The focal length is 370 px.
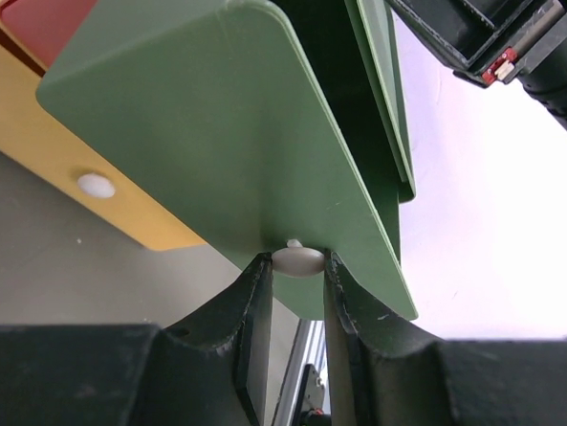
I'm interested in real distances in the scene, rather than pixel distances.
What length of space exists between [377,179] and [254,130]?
6.51 inches

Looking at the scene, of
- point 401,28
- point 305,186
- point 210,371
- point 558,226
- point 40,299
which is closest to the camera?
point 210,371

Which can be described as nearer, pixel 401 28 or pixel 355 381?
pixel 355 381

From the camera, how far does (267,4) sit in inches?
2.87

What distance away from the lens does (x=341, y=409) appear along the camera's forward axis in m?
0.081

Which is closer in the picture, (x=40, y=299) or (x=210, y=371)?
(x=210, y=371)

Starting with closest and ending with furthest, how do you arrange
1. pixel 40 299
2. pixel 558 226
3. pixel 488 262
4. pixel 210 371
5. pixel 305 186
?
1. pixel 210 371
2. pixel 305 186
3. pixel 40 299
4. pixel 558 226
5. pixel 488 262

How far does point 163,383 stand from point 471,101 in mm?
585

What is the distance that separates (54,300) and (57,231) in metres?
0.044

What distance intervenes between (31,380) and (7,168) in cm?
24.4

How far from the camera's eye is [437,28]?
0.693 ft

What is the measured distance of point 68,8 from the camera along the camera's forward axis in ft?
0.506

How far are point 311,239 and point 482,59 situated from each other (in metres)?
0.153

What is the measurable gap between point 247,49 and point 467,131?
550mm

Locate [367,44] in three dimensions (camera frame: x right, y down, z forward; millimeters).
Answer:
(35, -70, 154)

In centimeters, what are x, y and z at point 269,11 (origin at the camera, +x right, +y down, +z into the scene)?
(-0.3, -4.0, 7.3)

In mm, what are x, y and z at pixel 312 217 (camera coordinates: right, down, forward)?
(10, 2, 131)

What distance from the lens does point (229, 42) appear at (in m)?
0.080

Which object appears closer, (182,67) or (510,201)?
(182,67)

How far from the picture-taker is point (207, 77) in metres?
0.087

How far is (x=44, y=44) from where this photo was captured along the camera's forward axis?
16.9 centimetres

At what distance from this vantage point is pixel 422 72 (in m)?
0.517

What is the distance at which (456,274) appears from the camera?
0.675 m
